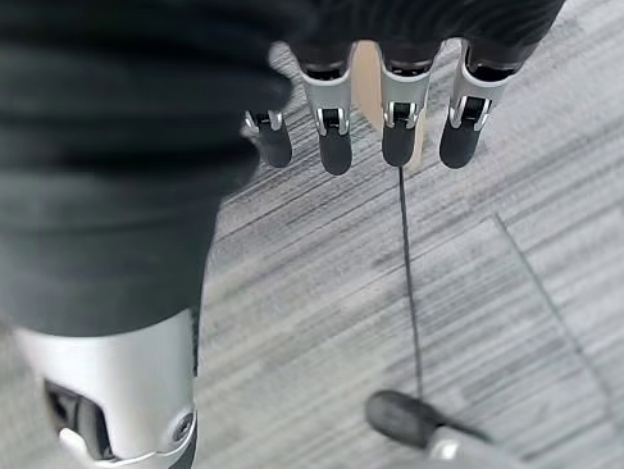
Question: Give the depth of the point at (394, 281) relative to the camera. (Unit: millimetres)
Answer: 598 mm

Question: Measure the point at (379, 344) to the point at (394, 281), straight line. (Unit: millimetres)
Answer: 95 mm

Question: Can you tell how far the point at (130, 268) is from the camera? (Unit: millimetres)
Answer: 68 mm

